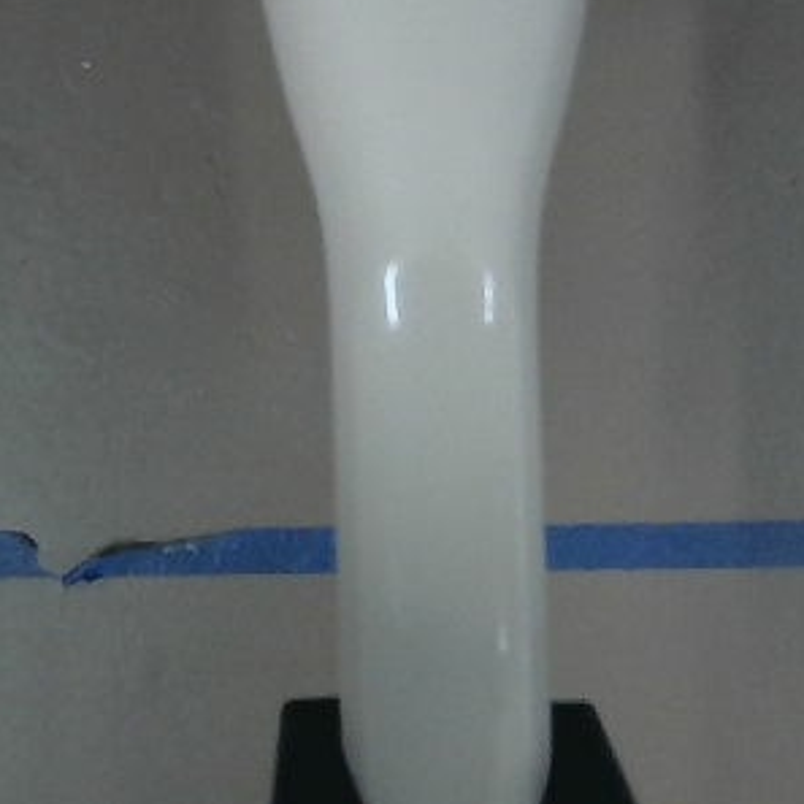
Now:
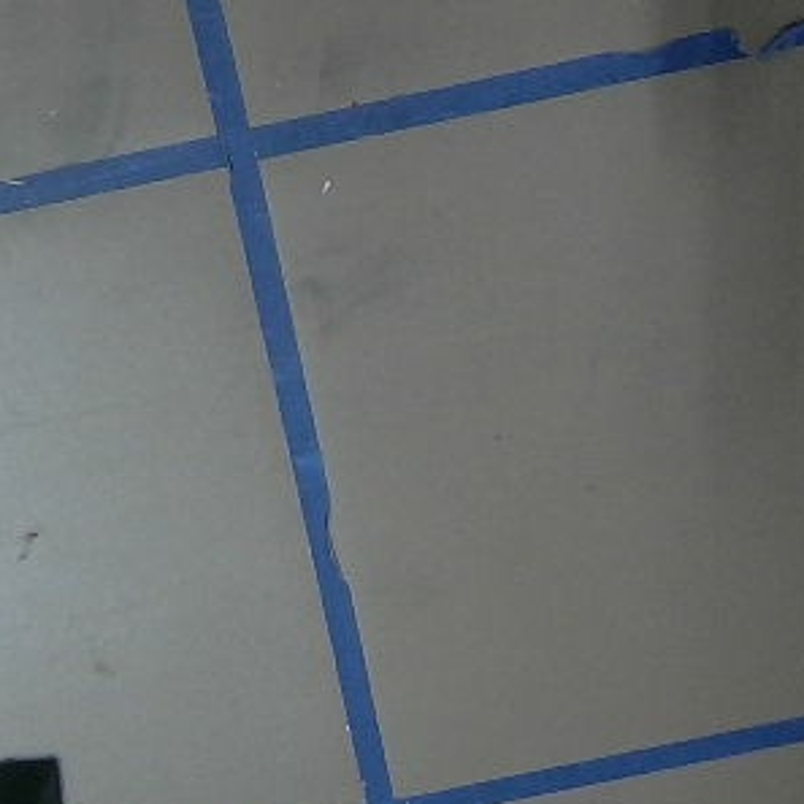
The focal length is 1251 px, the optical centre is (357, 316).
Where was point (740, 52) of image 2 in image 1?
[37, 568]
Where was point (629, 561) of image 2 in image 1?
out of view
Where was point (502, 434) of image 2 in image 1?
out of view
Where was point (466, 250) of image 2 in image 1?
out of view
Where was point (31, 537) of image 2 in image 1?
out of view
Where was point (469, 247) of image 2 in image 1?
out of view
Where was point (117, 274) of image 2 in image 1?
out of view
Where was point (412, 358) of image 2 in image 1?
out of view
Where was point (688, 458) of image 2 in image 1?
out of view
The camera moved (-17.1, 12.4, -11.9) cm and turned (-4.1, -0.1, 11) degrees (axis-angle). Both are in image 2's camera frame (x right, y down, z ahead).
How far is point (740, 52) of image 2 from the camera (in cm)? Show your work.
In image 1: (37, 568)
Lens distortion: small
Without the rotation = (37, 568) rotated by (4.1, 0.1, -11) degrees = (88, 532)
Parallax in x = 88 − 740 = -652 px
Pixels from centre = 88 − 357 = -269 px
Depth = (focal length × move right − pixels from centre × move ahead) ÷ parallax = (1251 × (-17.1) − (-269) × (-11.9)) ÷ (-652) = (-21392.1 − 3201.1) ÷ (-652) = -24593.2 ÷ (-652) = 37.7 cm
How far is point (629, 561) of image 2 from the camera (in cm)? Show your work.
In image 1: out of view, so can't triangulate
Estimated depth ≈ 42.0 cm
